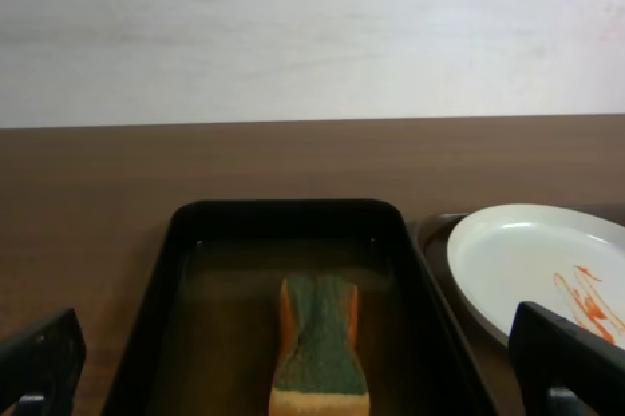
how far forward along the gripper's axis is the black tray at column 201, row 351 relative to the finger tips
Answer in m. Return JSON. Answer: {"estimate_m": 0.135}
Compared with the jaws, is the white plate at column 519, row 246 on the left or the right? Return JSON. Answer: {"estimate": "right"}
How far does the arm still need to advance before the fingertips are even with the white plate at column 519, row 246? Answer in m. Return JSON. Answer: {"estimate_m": 0.242}
